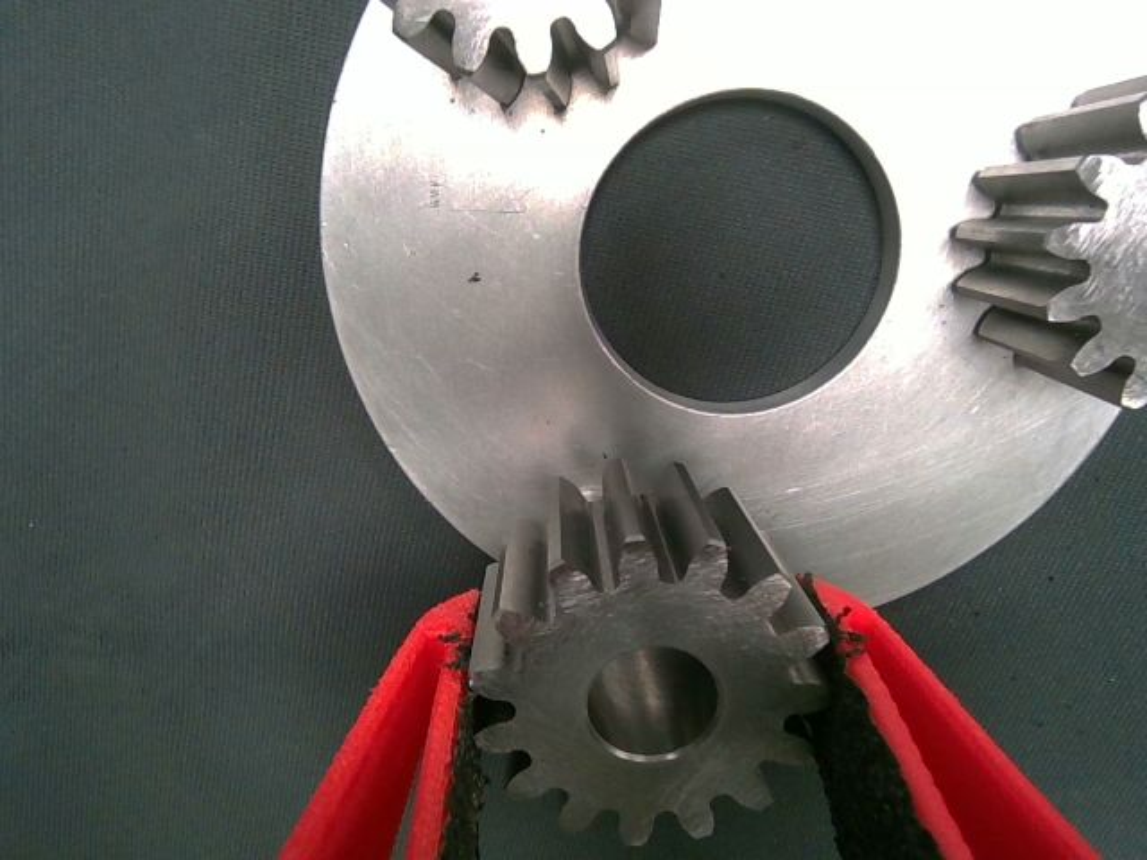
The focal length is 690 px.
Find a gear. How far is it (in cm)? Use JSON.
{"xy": [647, 640], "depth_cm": 7.5}
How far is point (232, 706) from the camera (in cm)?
15.2
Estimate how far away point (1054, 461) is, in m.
0.115
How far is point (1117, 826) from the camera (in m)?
0.144
